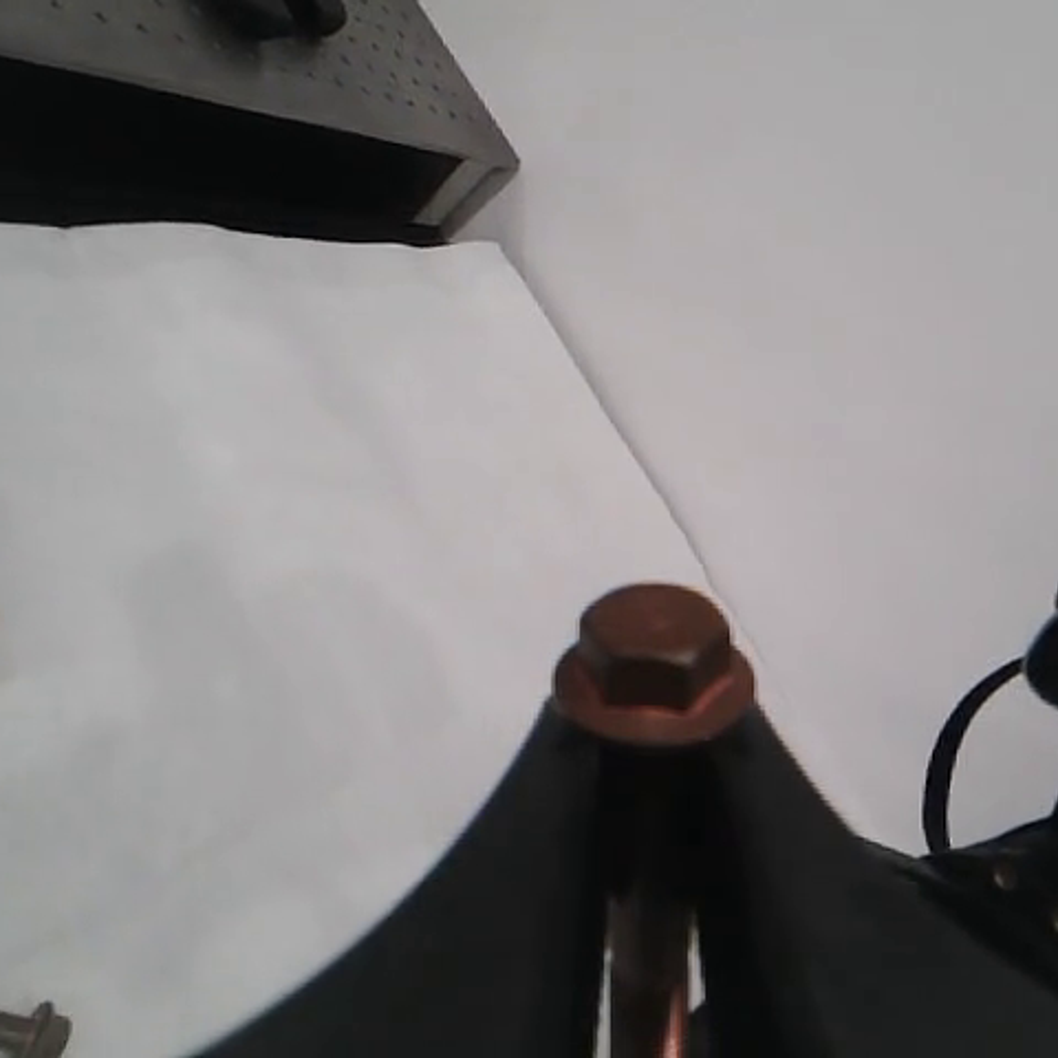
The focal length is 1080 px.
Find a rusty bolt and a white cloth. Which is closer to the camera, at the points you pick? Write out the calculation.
Rusty bolt: pixel (651, 673), depth ≈ 10.0 cm
White cloth: pixel (289, 505), depth ≈ 52.4 cm
Depths: 10.0 < 52.4
Closer: rusty bolt
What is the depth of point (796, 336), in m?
0.74
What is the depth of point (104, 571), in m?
0.43
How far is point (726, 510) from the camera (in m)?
0.79
